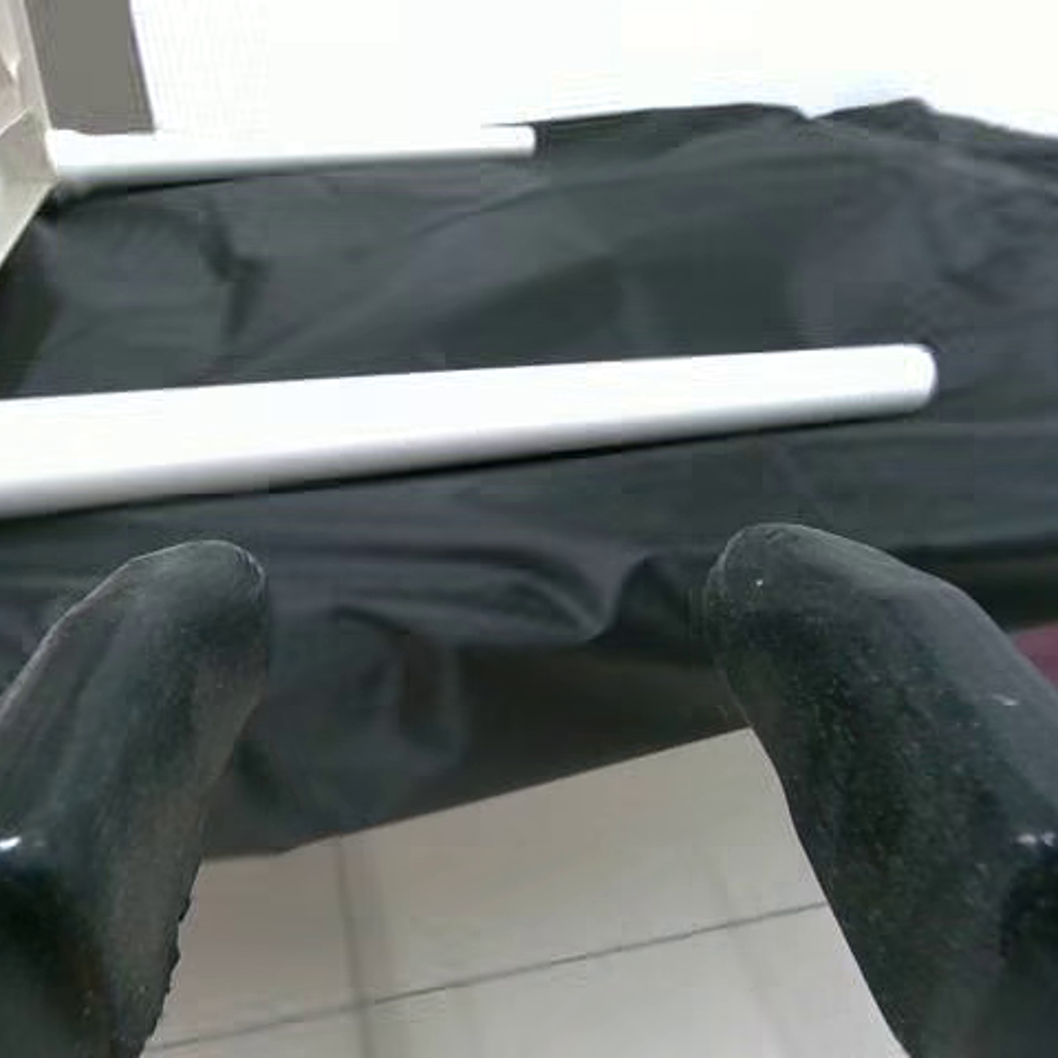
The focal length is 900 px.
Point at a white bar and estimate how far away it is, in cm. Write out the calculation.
Position in the image: (124, 159)
Endpoints: (51, 159), (528, 155)
Apparent size = sqrt((528 - 51)**2 + (159 - 155)**2) = 477 px
True size ~ 35.3 cm
Depth = focal length * true size / apparent size = 900 * 35.3 / 477 = 66.6 cm
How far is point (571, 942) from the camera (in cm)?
90.3
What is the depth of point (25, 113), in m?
0.60
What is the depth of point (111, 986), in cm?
6.3
